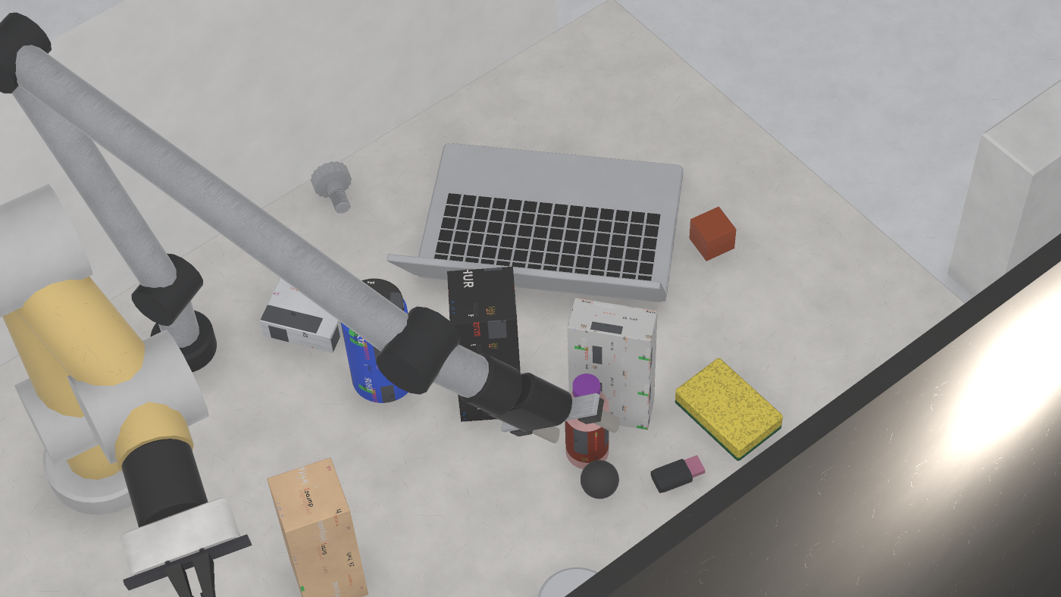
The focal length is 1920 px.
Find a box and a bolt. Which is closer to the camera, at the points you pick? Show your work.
Box: pixel (615, 355), depth ≈ 206.8 cm
Bolt: pixel (333, 184), depth ≈ 235.8 cm
Comparison: 206.8 < 235.8
Closer: box
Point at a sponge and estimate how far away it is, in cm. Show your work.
Pixel: (728, 409)
Opposite edges: (706, 432), (750, 385)
Span in pixels = √((750 − 706)² + (432 − 385)²) = 64 px
Actual span ≈ 7.5 cm
Depth = focal length × actual span / span in pixels = 1920 × 7.5 / 64 = 225.0 cm
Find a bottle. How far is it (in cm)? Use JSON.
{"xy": [583, 436], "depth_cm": 209.2}
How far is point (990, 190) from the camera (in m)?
3.100
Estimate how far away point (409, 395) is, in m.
2.214
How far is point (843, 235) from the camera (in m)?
2.330
